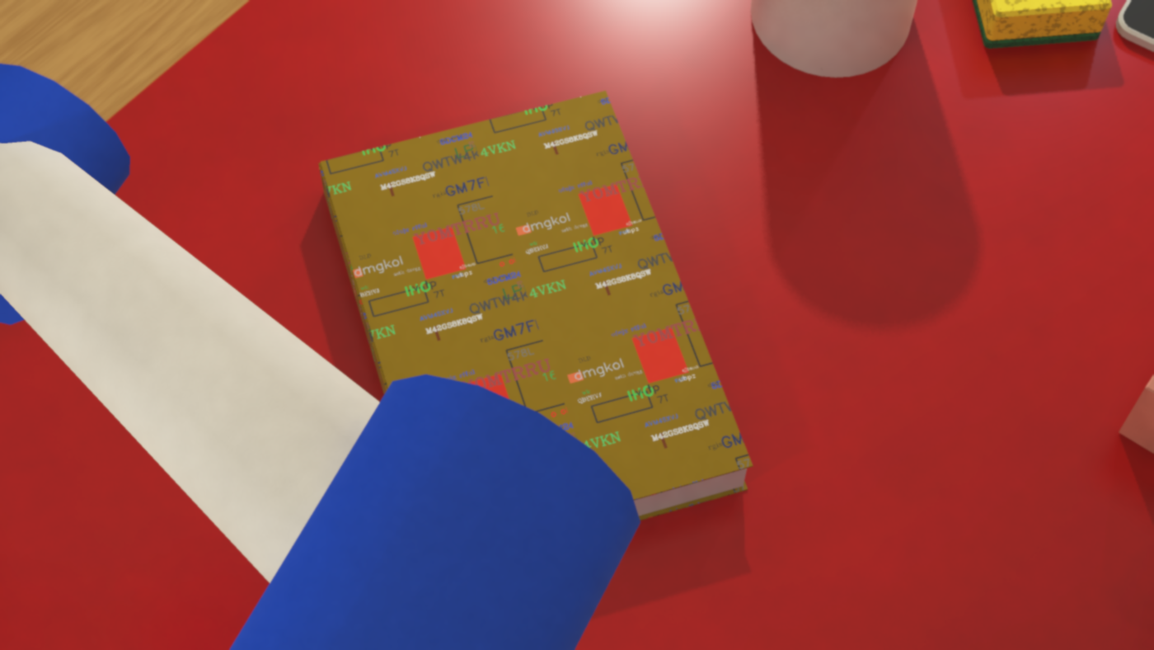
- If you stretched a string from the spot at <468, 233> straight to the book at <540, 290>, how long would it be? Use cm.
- 4.6 cm
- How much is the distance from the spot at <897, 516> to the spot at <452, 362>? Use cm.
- 21.3 cm
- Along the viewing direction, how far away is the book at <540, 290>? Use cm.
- 89.9 cm
